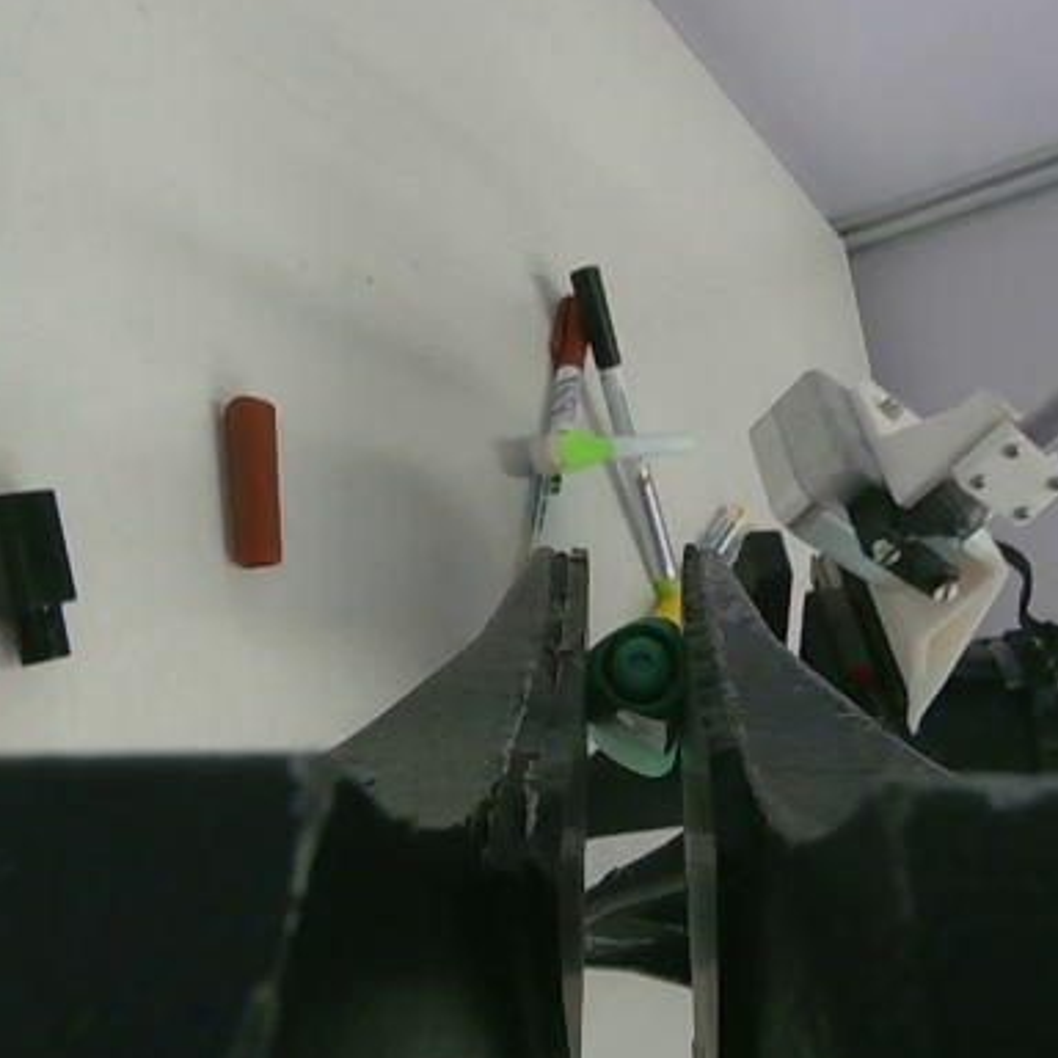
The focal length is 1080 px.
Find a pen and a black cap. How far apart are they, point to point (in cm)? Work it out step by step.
Pen: pixel (588, 279), depth: about 43.2 cm
Black cap: pixel (23, 574), depth: about 20.4 cm
Difference across the image: about 13.2 cm
Depth difference = 43.2 - 20.4 = 22.8 cm
Total distance = sqrt(difference across the image^2 + depth difference^2) = sqrt(13.2^2 + 22.8^2) = 26.3 cm
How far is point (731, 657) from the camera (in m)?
0.101
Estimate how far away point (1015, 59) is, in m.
0.804
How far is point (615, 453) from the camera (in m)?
0.414
